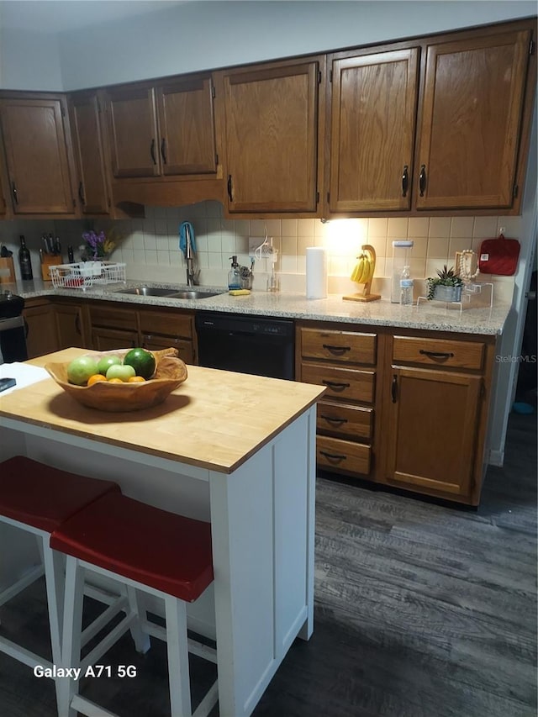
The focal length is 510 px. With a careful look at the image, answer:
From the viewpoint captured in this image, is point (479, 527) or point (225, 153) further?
point (225, 153)

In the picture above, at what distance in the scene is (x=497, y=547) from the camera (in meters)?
2.25

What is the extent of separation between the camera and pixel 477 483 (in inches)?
95.2

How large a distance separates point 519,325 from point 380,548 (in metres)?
1.43

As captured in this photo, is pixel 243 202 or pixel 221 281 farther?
pixel 221 281

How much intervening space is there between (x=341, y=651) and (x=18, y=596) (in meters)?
1.23

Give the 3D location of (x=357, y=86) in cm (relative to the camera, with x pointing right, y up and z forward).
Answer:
(44, 136, 253)

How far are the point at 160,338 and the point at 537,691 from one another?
2498mm

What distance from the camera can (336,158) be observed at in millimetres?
2662

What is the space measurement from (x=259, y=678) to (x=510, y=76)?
8.31 ft

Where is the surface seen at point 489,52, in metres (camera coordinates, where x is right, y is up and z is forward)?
(0.97, 1.35, 2.23)

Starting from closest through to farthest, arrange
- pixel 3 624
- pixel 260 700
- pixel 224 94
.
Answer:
pixel 260 700, pixel 3 624, pixel 224 94

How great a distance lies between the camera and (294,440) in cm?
148

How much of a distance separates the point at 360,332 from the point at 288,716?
163 centimetres

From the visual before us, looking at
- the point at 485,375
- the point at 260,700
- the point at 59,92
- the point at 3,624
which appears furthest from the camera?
the point at 59,92

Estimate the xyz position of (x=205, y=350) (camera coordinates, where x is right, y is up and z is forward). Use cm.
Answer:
(-38, 4, 301)

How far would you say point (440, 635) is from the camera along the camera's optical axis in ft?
5.83

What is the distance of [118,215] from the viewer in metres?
3.56

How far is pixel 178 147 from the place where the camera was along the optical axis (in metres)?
3.11

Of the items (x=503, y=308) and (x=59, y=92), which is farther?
(x=59, y=92)

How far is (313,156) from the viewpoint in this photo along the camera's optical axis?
272 cm

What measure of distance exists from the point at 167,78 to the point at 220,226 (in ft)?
3.05

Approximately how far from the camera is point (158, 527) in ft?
4.51
